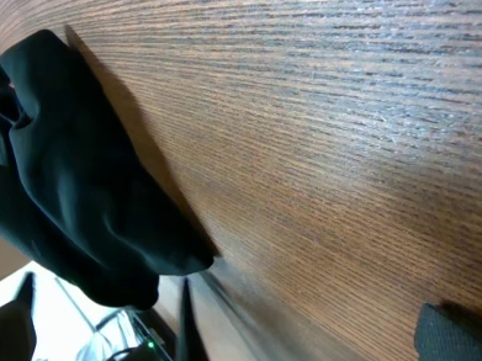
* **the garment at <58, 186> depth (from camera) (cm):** 20
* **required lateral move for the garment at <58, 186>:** left
